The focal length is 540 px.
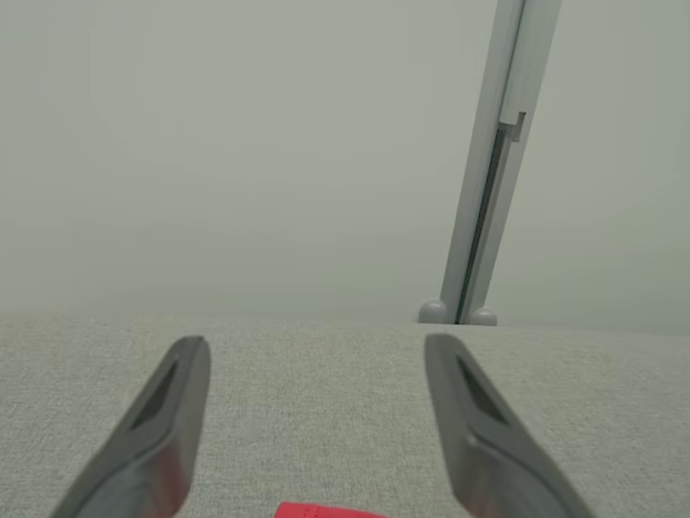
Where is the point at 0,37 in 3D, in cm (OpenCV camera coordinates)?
(-39.1, -25.1, 62.4)

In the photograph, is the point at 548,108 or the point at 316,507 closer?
the point at 316,507

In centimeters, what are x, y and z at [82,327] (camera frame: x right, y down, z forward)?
(-20.1, 5.3, 40.8)

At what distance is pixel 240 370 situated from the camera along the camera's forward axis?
0.358 meters

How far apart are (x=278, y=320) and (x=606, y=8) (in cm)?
51.3

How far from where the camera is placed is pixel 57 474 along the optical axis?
0.254 m

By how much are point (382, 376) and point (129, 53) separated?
1.640 feet

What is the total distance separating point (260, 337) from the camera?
409 mm

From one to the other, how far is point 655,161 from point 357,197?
37.5 cm

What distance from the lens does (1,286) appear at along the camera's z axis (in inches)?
29.18

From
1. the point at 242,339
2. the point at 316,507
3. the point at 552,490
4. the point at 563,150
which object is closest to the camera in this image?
the point at 552,490

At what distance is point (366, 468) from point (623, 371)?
0.230 m

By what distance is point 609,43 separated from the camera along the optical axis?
64.9 centimetres

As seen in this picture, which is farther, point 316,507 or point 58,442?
point 58,442

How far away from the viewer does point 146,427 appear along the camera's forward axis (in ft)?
0.253

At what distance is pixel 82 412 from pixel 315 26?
502mm

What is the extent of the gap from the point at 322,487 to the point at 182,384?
19.6 centimetres

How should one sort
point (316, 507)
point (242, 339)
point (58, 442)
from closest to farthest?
1. point (316, 507)
2. point (58, 442)
3. point (242, 339)

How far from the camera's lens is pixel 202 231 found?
0.728 m

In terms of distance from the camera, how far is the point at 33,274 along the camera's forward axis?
73.7 centimetres

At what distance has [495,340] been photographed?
17.33 inches

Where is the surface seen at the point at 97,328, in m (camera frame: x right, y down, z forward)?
(-0.190, 0.054, 0.408)
